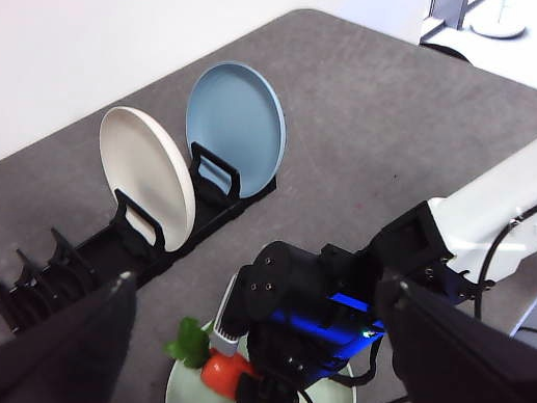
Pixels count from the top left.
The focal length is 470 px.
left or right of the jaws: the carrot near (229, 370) left
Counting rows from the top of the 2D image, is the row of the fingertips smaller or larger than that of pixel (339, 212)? larger
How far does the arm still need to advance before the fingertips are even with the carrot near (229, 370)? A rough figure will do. 24 centimeters
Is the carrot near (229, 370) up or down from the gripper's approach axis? down
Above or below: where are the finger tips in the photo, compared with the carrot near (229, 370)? above
